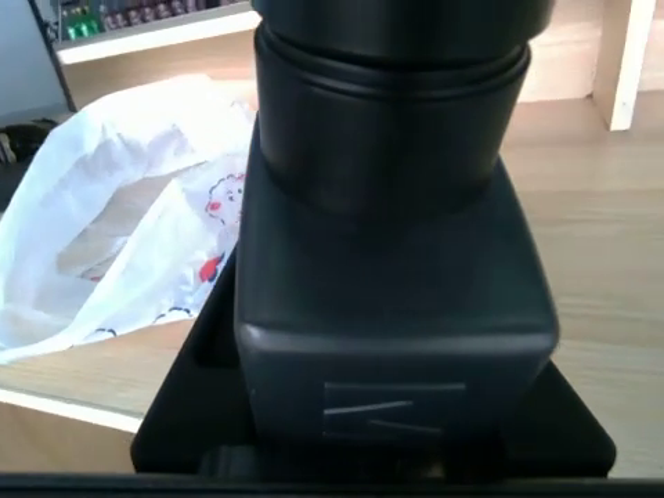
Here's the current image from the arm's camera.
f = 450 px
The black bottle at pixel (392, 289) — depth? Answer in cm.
The black bottle at pixel (392, 289) sits about 5.6 cm away.
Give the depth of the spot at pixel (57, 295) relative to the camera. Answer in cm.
It's about 39.6 cm away.
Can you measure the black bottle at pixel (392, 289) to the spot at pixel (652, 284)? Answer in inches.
It's about 12.9 in.
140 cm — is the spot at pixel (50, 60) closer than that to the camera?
Yes
